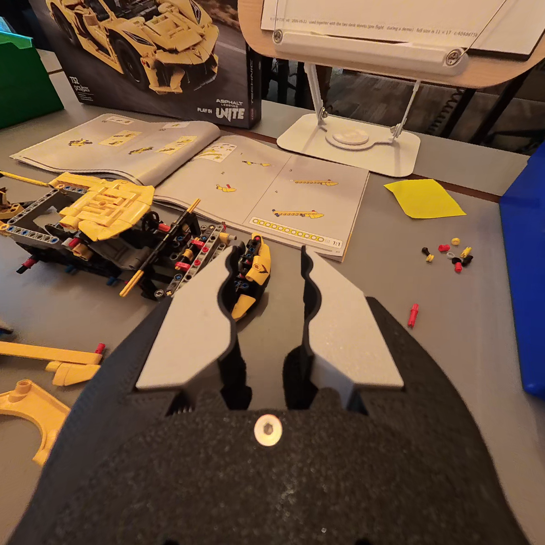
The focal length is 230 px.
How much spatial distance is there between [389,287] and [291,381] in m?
0.132

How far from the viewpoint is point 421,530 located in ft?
0.123

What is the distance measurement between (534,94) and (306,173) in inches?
139.41

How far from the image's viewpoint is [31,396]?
0.524ft

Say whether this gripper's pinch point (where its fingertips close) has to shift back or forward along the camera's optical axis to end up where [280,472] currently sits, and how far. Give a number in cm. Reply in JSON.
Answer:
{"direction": "back", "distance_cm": 10.9}

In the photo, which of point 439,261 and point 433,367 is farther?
point 439,261

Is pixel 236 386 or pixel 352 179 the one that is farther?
pixel 352 179

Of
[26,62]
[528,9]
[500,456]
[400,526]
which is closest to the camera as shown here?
[400,526]

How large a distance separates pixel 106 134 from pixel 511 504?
0.631 metres

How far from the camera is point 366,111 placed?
2233mm

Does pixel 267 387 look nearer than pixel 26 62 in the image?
Yes

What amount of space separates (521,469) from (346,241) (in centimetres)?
20.9

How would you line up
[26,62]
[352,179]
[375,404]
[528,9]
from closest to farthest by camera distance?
1. [375,404]
2. [528,9]
3. [352,179]
4. [26,62]

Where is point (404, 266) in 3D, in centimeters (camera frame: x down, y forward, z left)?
(-0.7, 24.1, -13.8)

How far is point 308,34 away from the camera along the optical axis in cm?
25.7

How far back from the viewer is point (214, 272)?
108 mm

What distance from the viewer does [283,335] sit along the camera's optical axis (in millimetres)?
193

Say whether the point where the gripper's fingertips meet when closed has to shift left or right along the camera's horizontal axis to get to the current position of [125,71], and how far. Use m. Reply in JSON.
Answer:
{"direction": "left", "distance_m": 0.265}

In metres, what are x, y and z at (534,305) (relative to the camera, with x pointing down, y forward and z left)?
(0.027, 0.186, -0.214)

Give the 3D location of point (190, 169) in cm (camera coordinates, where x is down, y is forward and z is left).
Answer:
(-14.5, 32.3, 11.5)

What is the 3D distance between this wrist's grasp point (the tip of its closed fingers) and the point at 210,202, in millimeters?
174

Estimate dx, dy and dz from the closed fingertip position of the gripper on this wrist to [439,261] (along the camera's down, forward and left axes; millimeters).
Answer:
(4, 92, -179)

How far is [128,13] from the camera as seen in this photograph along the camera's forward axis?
13.76 inches

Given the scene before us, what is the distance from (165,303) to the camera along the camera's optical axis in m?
0.090

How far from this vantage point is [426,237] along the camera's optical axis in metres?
0.267

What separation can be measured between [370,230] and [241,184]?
181 millimetres

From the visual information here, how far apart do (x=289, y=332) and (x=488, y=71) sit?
1.046 ft
